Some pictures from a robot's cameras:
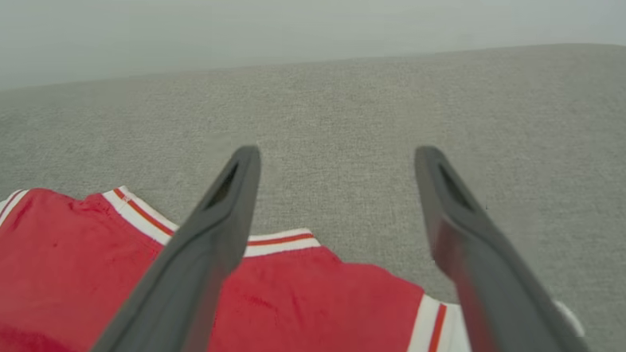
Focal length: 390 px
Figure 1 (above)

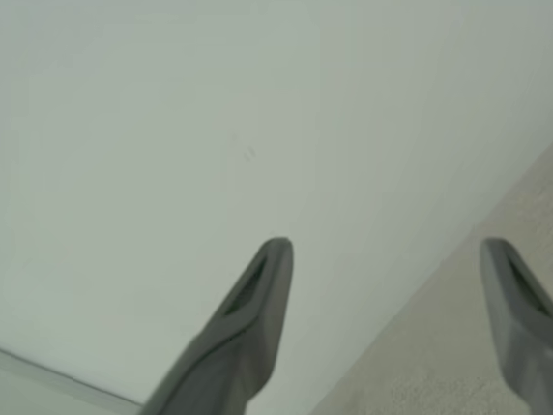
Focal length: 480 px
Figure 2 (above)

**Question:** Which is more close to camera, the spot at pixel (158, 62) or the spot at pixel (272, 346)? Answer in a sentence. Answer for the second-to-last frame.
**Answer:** The nearer to the camera, of the spot at pixel (158, 62) and the spot at pixel (272, 346), is the spot at pixel (272, 346).

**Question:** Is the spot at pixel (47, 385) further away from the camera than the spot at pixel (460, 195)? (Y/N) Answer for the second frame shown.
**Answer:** Y

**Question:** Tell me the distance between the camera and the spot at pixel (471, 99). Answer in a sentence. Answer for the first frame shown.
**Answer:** Along the camera's viewing axis, the spot at pixel (471, 99) is 333 millimetres out.

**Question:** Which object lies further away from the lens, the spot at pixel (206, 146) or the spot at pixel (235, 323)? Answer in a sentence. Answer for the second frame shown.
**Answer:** Of the spot at pixel (206, 146) and the spot at pixel (235, 323), the more remote from the camera is the spot at pixel (206, 146).

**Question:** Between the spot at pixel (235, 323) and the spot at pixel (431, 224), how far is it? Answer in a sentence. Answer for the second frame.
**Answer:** The segment joining the spot at pixel (431, 224) and the spot at pixel (235, 323) has a length of 595 millimetres.

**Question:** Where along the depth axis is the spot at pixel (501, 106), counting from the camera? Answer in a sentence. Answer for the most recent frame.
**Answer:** The image puts the spot at pixel (501, 106) at a depth of 530 millimetres.

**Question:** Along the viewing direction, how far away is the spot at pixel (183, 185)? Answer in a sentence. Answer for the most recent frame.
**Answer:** The spot at pixel (183, 185) sits 729 millimetres from the camera.

